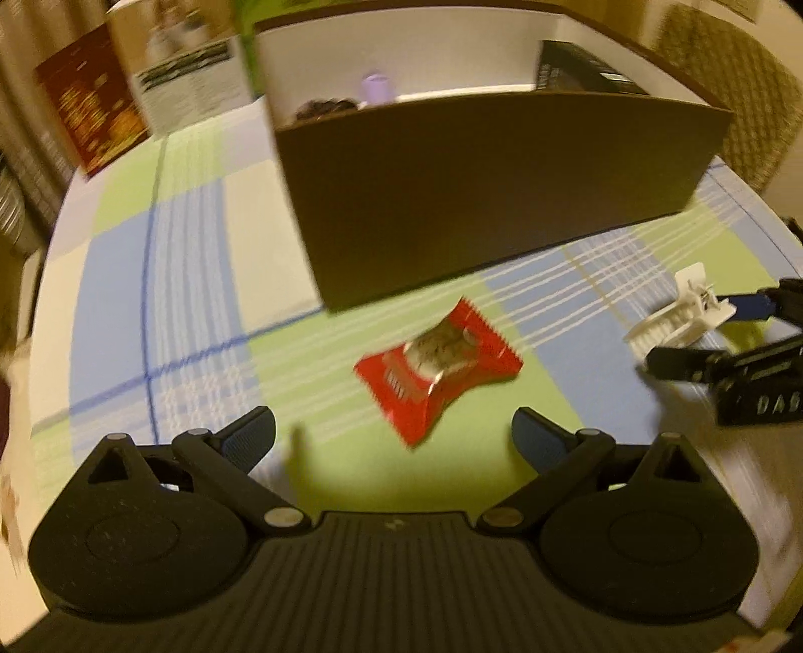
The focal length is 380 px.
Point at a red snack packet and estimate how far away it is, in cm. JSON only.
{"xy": [414, 379], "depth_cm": 16.9}
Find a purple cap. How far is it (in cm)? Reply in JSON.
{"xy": [377, 89], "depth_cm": 30.7}
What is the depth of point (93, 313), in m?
0.216
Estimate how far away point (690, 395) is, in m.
0.176
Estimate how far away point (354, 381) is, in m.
0.193
